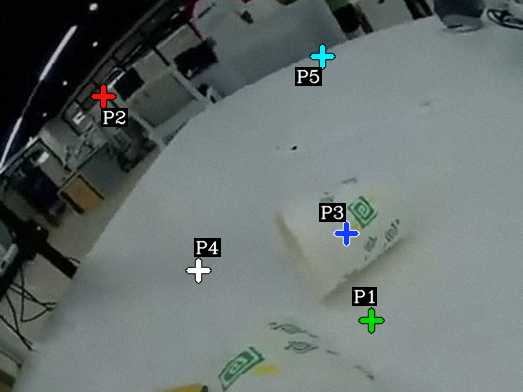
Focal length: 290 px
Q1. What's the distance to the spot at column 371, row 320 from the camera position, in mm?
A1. 174 mm.

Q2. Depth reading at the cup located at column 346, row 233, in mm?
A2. 181 mm.

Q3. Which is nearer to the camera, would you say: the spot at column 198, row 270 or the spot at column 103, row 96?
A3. The spot at column 198, row 270.

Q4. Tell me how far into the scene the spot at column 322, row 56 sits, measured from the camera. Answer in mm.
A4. 799 mm.

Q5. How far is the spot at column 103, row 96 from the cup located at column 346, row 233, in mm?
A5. 5925 mm.

